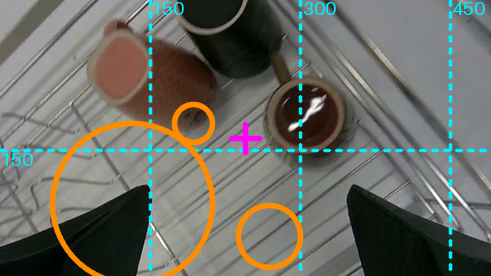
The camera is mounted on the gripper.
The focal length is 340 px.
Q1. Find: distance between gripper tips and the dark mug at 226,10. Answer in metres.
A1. 0.112

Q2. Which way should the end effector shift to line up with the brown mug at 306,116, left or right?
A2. right

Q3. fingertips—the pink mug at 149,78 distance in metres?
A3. 0.098

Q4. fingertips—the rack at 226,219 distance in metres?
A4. 0.160

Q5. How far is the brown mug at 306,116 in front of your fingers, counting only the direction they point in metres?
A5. 0.046

